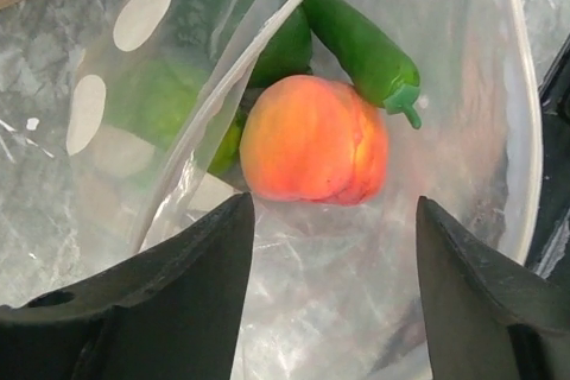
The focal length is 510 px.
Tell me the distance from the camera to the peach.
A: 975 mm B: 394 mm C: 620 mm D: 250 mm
D
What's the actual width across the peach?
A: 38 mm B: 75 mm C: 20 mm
B
